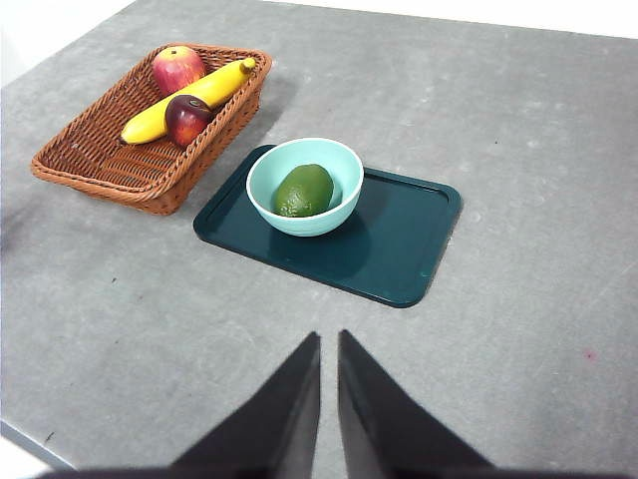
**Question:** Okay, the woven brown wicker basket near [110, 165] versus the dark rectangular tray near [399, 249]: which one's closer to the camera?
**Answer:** the dark rectangular tray

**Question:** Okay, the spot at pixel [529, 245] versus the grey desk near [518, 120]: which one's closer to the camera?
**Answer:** the spot at pixel [529, 245]

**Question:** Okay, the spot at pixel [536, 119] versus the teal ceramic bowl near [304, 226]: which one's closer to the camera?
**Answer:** the teal ceramic bowl near [304, 226]

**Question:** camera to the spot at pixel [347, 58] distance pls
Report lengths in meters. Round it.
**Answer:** approx. 0.71m

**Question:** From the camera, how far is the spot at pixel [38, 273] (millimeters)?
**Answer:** approx. 493mm

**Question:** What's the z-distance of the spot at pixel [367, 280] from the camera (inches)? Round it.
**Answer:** approx. 17in

